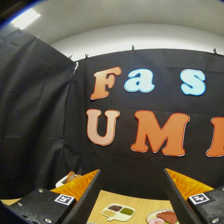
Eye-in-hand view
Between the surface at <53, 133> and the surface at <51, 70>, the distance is 25.9 in.
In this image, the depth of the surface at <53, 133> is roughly 37.1 in.
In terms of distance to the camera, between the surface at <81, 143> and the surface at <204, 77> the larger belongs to the surface at <81, 143>.
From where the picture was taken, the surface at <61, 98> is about 41.2 in away.
